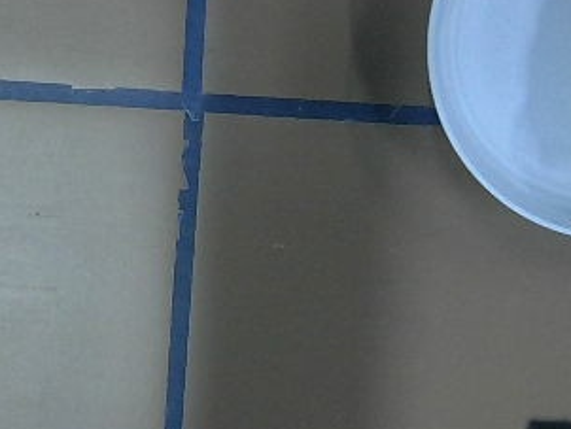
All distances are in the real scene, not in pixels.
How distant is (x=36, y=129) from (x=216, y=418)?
185mm

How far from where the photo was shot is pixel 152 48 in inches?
17.22

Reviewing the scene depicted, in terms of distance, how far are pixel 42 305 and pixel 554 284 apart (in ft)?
0.90

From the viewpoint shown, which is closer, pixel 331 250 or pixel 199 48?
pixel 199 48

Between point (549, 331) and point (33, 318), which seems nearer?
point (33, 318)

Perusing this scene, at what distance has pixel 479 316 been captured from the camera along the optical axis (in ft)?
1.62

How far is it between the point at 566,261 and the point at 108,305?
0.24m

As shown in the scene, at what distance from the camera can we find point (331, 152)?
0.46m

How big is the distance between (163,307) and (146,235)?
0.133 ft

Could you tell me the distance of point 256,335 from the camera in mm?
481

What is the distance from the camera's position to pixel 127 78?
44.0 centimetres

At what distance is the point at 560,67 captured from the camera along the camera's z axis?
0.47 m

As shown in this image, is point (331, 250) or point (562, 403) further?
point (562, 403)

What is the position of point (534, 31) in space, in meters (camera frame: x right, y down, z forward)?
(0.126, -0.094, 0.458)

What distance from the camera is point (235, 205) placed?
0.46 metres

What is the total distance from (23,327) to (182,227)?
0.333 feet

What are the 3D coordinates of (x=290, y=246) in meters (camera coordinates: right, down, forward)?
(0.002, 0.017, 0.471)

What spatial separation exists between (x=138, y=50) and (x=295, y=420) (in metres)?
0.22

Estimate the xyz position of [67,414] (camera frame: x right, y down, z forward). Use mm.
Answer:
(-119, 109, 480)

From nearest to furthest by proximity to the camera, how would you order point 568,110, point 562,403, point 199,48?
point 199,48
point 568,110
point 562,403

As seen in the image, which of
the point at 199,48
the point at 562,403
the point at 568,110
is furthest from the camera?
the point at 562,403

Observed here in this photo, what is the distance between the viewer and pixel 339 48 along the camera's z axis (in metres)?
0.45

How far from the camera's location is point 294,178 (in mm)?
462
